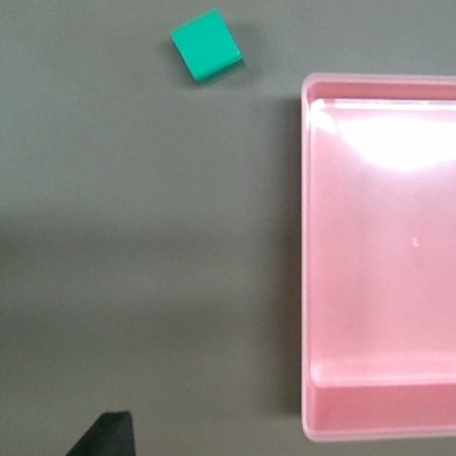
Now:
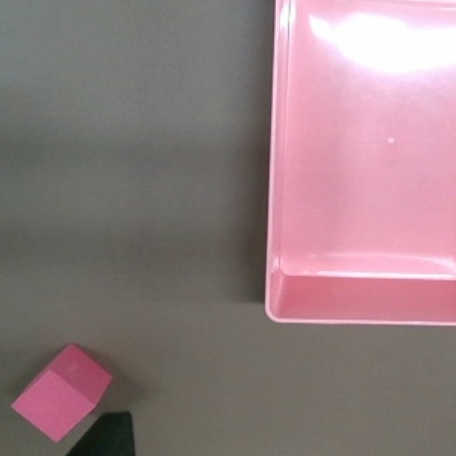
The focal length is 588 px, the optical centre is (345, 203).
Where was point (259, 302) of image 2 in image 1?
[296, 417]
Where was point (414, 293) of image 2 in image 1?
[451, 398]
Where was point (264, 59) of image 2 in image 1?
[288, 171]
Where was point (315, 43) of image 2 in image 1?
[337, 154]
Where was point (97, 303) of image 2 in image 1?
hidden
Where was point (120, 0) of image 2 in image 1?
[147, 123]
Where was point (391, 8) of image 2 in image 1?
[408, 116]
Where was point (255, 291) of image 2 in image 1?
[286, 405]
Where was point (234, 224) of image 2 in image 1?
[262, 337]
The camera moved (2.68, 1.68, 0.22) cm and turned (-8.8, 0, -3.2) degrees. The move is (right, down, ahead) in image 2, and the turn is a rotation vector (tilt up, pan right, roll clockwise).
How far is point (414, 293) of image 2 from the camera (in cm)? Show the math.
Match in image 1: (451, 398)
Lens distortion: small
With the camera's turn undone = (451, 398) rotated by (8.8, 0, 3.2) degrees = (439, 307)
Shift in x = 439 - 414 = 25 px
Pixels from centre = 439 - 345 = 94 px
Depth = (focal length * move right - pixels from centre * move ahead) / shift = (588 * 2.68 - 94 * 0.22) / 25 = (1575.84 - 20.68) / 25 = 1555.16 / 25 = 62.2 cm
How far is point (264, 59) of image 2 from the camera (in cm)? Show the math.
Match in image 1: (288, 171)
Lens distortion: small
With the camera's turn undone = (288, 171) rotated by (8.8, 0, 3.2) degrees = (291, 76)
Shift in x = 291 - 264 = 27 px
Pixels from centre = 291 - 345 = -54 px
Depth = (focal length * move right - pixels from centre * move ahead) / shift = (588 * 2.68 - (-54) * 0.22) / 27 = (1575.84 - (-11.88)) / 27 = 1587.72 / 27 = 58.8 cm
